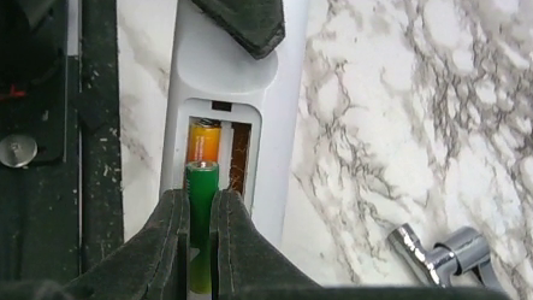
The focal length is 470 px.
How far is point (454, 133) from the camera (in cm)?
44.0
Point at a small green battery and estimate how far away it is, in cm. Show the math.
Pixel: (201, 172)
Endpoints: (202, 160), (202, 293)
Size in pixels = 293 - 160 = 133 px
True size ≈ 3.9 cm
Depth = focal length * true size / size in pixels = 470 * 3.9 / 133 = 13.8 cm
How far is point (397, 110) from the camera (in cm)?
44.5
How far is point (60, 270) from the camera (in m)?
0.34
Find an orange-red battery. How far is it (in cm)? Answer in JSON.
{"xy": [203, 140], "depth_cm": 15.1}
